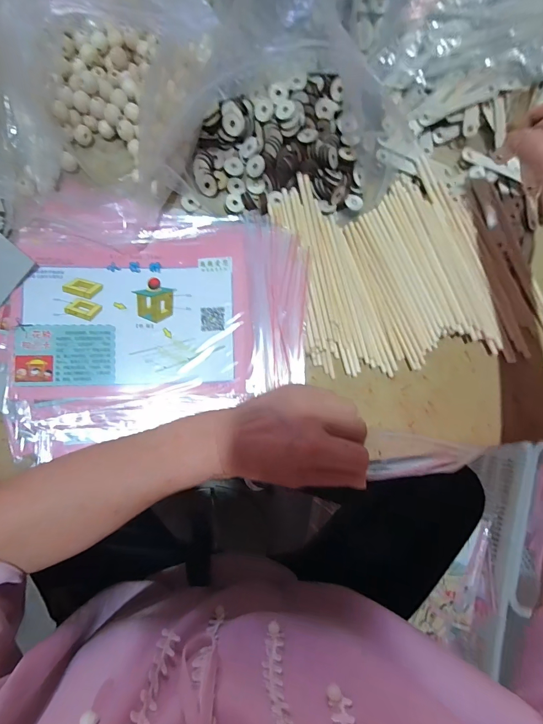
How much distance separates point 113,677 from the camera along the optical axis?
0.216 meters

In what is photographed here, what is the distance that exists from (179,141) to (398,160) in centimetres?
22.7

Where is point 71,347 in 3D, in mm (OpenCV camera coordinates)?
(-184, -12, 308)

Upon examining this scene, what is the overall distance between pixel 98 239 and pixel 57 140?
95 millimetres

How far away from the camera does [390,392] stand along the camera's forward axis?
0.371 m

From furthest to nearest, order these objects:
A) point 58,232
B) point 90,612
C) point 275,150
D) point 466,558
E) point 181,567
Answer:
point 466,558, point 181,567, point 275,150, point 58,232, point 90,612

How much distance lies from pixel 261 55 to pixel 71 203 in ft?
0.817

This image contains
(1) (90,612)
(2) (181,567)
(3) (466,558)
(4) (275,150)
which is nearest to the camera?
(1) (90,612)

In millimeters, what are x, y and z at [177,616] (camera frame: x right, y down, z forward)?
(-83, 223, 276)

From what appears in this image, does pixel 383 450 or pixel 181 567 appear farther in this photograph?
pixel 181 567

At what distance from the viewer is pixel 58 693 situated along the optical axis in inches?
8.22

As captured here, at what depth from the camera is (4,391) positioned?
0.295 m

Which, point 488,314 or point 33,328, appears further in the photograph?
point 488,314

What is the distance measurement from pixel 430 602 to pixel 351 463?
836 mm

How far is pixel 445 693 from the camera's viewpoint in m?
0.212

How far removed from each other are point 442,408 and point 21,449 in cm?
41.4

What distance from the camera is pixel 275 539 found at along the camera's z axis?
950 mm

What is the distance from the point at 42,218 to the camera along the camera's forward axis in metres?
0.326

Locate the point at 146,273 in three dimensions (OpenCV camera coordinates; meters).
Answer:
(-0.120, -0.081, 0.333)

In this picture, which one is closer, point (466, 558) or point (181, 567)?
point (181, 567)

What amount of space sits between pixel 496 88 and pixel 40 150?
481 millimetres

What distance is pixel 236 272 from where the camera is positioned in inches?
13.30

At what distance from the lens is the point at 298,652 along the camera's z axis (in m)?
0.247
